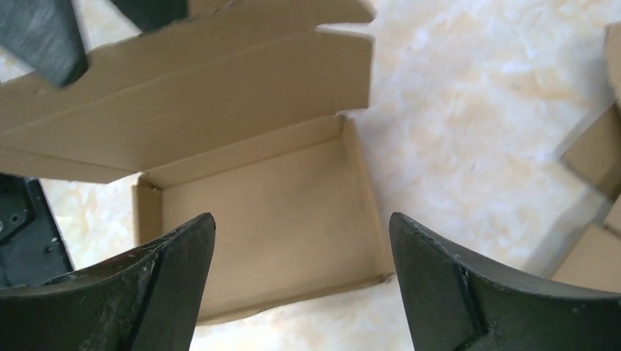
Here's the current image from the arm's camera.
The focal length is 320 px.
Along the viewing direction, how far away is the plain brown corrugated paper box @ <203, 104>? Give it in m.
Answer: 0.187 metres
Left or right: where is the plain brown corrugated paper box @ <203, 104> relative to the jaws?
Answer: Left
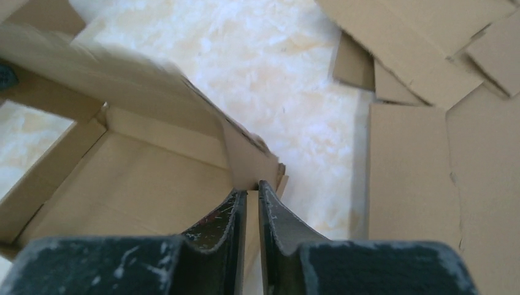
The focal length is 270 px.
Along the viewing direction, how far away is the plain brown corrugated paper box @ <134, 174>? Give it in m.
Answer: 0.250 metres
Left or right: where is the plain brown corrugated paper box @ <134, 174> relative to the jaws?
Answer: Left
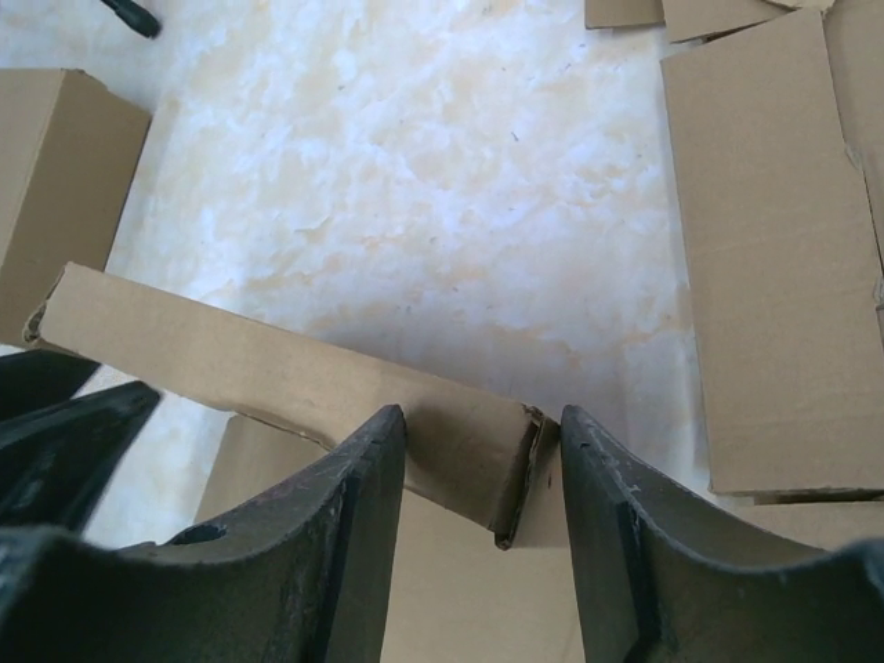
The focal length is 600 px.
Along the viewing direction, how far away is the cardboard @ <245, 366>? Give it in m.
Answer: 0.176 metres
Left or right: where is the cardboard @ <245, 366> relative to the jaws?
Answer: Left
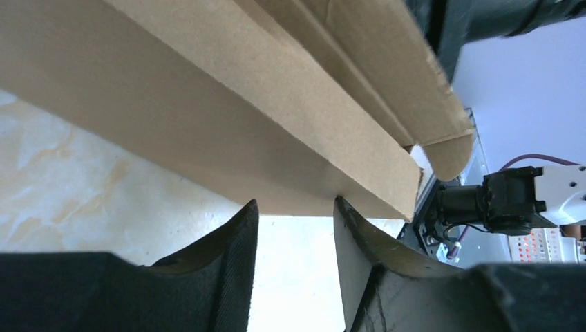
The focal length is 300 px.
Along the viewing direction, how far away is the plain brown corrugated paper box @ <261, 141>? Give it in m.
Answer: 0.109 metres
Left or right: where is the plain brown corrugated paper box @ <261, 141> relative to the jaws?
Answer: Left
